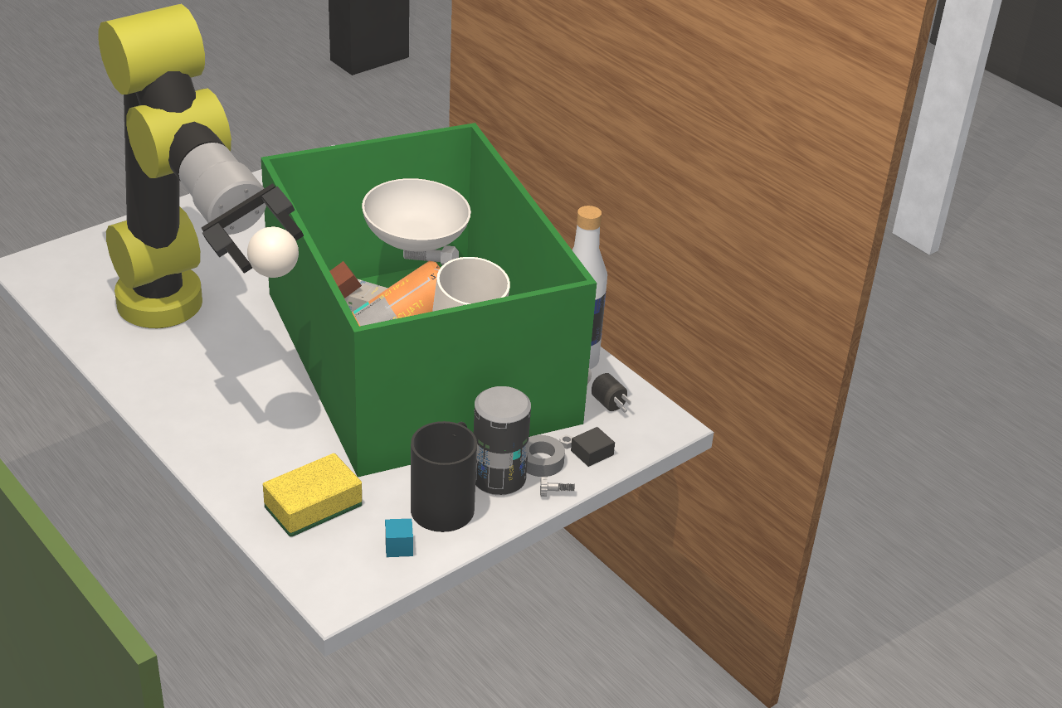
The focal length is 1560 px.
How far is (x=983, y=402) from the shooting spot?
3.21m

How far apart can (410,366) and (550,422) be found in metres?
0.23

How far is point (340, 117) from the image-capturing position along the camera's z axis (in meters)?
4.00

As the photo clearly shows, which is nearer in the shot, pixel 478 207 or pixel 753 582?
pixel 478 207

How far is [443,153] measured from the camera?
7.018 feet

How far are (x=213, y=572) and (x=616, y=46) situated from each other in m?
1.17

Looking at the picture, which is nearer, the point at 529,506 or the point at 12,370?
the point at 529,506

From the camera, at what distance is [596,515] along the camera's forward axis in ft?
9.01

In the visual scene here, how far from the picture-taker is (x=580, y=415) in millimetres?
1977

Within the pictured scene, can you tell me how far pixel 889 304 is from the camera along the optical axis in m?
3.46

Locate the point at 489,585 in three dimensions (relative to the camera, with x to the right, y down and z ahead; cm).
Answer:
(-7.3, 40.5, 272.8)

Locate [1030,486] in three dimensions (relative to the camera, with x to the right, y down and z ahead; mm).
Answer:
(962, 255, 3008)

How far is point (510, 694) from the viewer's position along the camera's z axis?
8.333 ft

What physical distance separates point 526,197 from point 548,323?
0.698 feet

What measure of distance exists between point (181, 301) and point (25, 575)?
19.20 inches

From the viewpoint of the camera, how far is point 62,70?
4.11m

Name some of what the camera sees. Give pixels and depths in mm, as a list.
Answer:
- mug (440,482): 1774 mm
- charger (610,392): 1989 mm

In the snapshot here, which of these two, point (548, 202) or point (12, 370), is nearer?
point (548, 202)
